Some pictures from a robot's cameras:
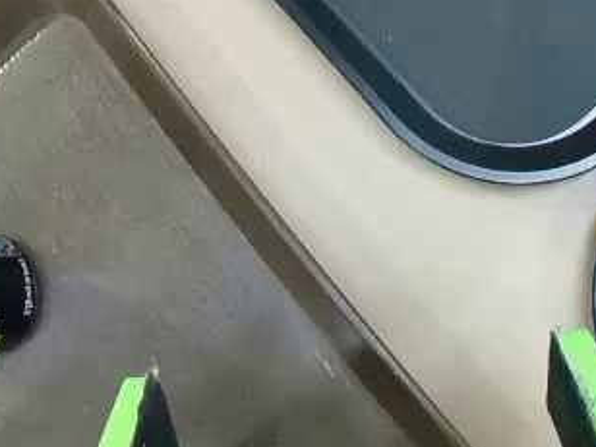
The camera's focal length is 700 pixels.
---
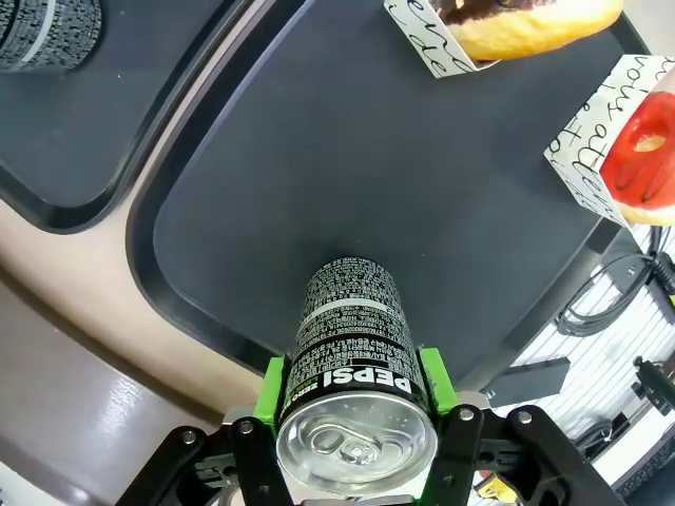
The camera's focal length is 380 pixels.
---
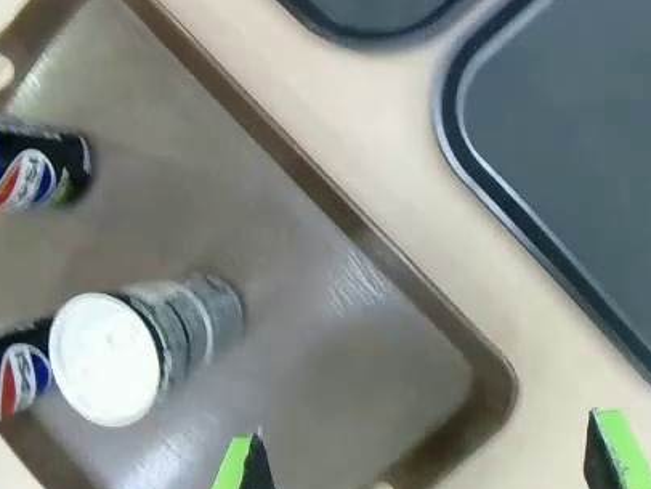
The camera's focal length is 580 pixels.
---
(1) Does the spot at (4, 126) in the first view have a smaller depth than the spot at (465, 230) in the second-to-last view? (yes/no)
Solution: no
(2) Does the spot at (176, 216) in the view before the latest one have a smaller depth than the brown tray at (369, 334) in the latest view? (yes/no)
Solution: yes
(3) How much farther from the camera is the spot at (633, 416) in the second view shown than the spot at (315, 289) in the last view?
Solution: 21.8 centimeters
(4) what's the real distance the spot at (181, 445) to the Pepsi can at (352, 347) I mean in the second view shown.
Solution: 6.1 centimeters
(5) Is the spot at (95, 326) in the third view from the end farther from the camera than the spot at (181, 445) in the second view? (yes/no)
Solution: yes
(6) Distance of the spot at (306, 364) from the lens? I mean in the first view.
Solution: 24.6 centimeters
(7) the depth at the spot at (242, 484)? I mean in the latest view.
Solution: 11.5 centimeters
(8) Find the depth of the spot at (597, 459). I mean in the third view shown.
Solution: 11.6 centimeters
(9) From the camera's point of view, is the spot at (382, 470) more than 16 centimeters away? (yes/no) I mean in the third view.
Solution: yes
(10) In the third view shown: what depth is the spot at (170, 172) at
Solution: 33.2 centimeters
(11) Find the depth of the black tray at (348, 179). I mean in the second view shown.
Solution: 20.8 centimeters
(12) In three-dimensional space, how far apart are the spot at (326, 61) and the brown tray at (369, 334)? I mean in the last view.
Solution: 15.3 centimeters
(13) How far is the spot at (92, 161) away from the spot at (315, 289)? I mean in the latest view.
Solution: 16.1 centimeters
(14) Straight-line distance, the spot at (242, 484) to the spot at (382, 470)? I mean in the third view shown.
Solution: 22.9 centimeters
